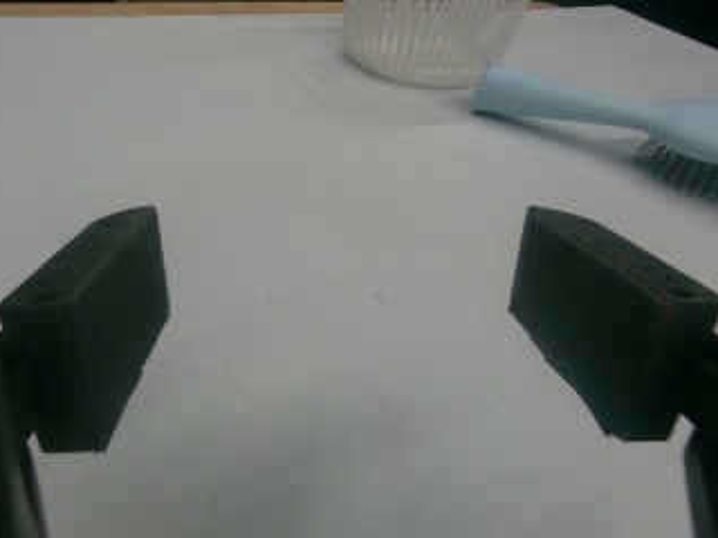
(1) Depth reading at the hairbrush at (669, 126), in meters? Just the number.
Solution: 0.291
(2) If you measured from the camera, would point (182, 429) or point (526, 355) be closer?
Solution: point (182, 429)
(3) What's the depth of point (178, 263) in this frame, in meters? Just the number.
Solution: 0.175
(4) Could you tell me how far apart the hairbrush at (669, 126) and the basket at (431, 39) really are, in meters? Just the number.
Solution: 0.150
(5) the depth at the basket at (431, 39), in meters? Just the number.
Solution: 0.323
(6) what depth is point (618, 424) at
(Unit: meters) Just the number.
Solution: 0.082
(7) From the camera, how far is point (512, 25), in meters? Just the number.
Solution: 0.348
